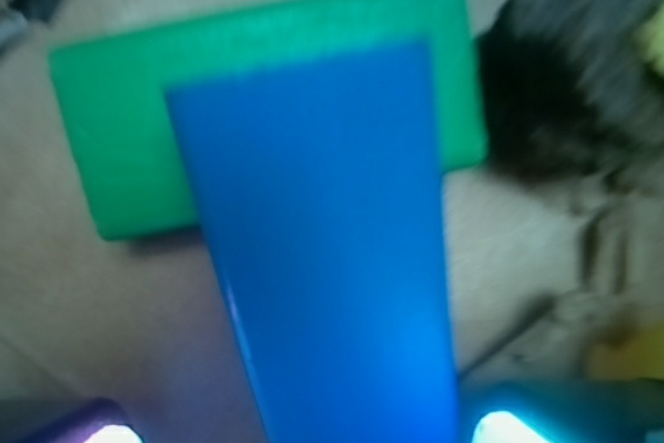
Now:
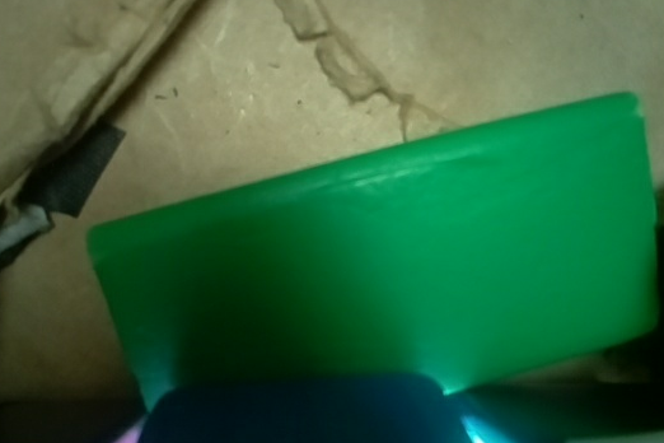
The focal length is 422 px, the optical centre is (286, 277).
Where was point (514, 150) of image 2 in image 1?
out of view
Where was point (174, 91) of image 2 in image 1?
out of view
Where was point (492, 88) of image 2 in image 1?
out of view
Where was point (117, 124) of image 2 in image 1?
out of view
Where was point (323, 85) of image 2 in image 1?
out of view
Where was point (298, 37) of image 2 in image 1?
out of view
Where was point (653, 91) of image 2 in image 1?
out of view
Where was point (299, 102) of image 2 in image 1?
out of view
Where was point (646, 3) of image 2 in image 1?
out of view
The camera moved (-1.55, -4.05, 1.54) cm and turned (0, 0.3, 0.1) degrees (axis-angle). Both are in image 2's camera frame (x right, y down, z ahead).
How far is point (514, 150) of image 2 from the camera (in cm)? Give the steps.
Same point in image 1: out of view, so can't triangulate
Depth ~ 5.3 cm
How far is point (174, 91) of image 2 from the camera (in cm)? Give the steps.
Same point in image 1: out of view, so can't triangulate
Depth ~ 5.5 cm
